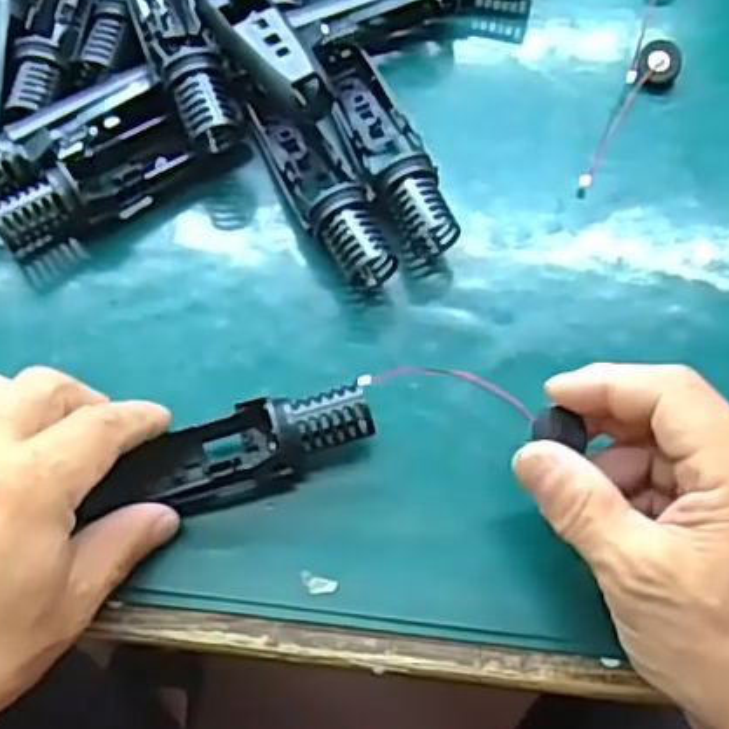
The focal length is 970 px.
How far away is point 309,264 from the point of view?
43.8 cm

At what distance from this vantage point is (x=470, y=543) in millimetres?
383

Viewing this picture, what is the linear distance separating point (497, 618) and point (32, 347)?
0.740 feet

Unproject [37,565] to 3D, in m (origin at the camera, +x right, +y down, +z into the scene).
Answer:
(-0.103, 0.064, 0.307)

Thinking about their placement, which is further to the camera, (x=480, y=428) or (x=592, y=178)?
(x=592, y=178)

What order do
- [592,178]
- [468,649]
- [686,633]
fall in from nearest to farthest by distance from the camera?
[686,633]
[468,649]
[592,178]

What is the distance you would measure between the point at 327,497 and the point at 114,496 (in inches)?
3.28

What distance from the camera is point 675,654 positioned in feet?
0.999

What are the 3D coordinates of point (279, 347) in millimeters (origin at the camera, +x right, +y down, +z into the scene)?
(-37, -7, 419)

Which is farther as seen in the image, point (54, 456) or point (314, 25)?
point (314, 25)

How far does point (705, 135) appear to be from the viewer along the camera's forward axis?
1.533 ft

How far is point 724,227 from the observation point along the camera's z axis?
0.442m

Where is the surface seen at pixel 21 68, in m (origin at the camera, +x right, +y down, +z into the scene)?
(-0.160, -0.138, 0.451)

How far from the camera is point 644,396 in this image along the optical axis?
0.322 metres

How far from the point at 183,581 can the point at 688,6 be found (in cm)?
37.8

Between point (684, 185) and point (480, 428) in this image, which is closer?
point (480, 428)

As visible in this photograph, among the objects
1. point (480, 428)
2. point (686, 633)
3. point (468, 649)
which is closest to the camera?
point (686, 633)

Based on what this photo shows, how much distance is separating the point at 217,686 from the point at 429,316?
758 mm

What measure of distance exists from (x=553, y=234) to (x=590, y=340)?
55 mm

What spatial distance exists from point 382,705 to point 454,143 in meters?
0.702

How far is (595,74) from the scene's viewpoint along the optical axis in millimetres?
479

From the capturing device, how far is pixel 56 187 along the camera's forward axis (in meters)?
0.420

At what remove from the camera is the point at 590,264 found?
0.437m
